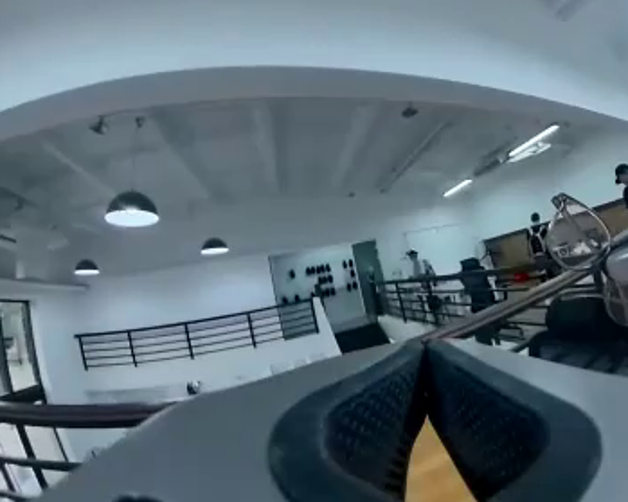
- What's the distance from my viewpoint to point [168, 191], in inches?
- 210.3 inches.
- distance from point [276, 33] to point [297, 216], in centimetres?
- 573.6 centimetres.
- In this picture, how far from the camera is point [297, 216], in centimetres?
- 679.3 centimetres.
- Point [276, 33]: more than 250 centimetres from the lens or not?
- No.
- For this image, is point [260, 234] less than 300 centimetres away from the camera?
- No.
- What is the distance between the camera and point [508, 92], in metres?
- 1.183 metres.
